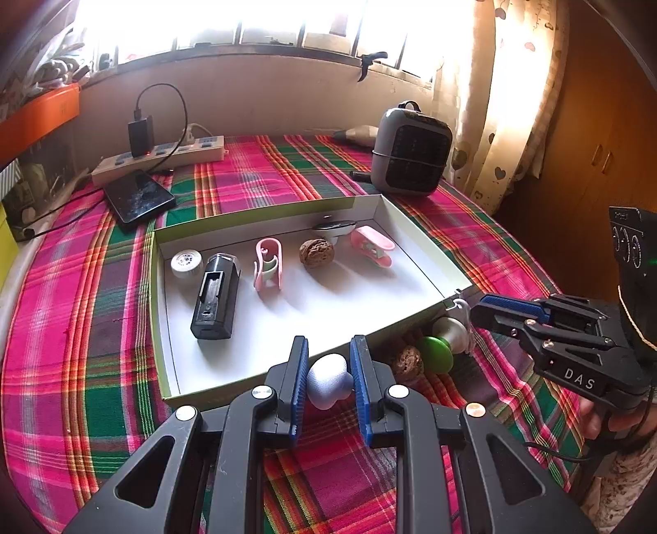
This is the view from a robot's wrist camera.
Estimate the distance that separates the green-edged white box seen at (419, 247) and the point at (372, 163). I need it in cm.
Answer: 16.9 centimetres
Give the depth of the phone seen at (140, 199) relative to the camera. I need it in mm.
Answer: 242 millimetres
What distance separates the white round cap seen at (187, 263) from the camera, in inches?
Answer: 7.0 inches
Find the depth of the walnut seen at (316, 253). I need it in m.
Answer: 0.207 metres
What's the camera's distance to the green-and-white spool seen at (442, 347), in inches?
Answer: 6.1 inches
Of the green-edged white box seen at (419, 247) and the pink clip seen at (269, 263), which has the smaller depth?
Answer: the pink clip
